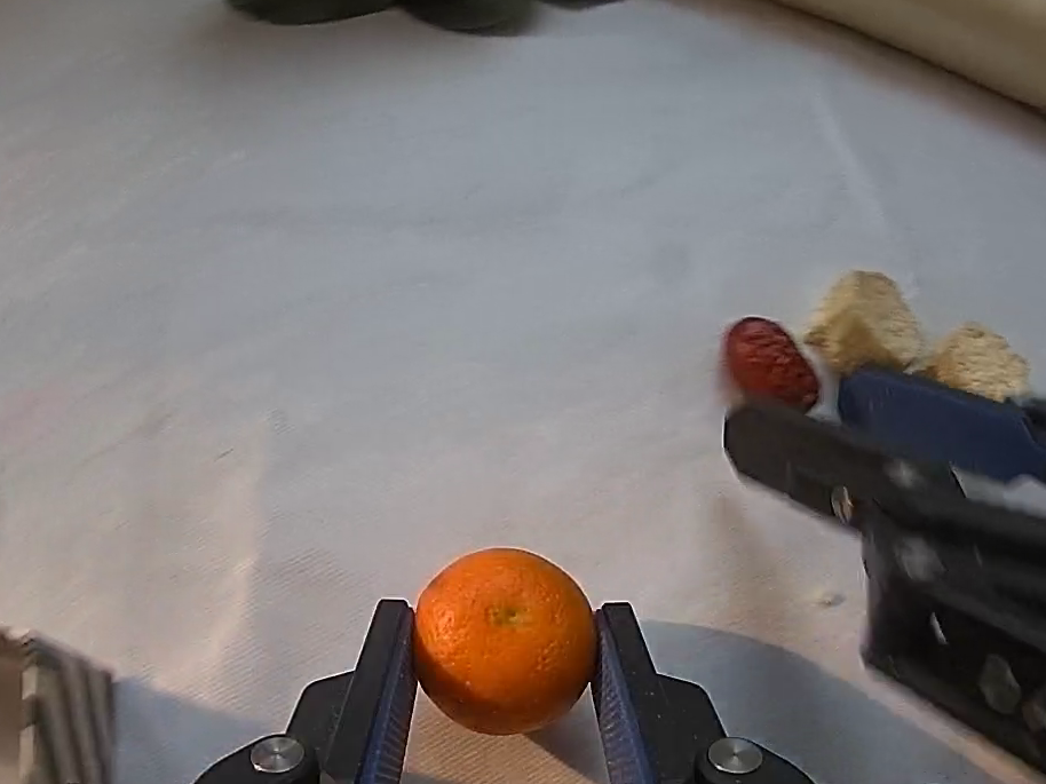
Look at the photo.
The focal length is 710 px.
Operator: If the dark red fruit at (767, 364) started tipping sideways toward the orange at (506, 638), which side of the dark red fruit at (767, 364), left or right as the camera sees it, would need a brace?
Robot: Left
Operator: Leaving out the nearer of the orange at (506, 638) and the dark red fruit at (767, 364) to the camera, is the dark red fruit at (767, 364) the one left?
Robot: Yes
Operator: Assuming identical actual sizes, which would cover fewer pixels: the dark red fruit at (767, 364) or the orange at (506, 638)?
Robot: The dark red fruit
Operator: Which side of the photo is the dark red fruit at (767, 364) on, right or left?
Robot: Right
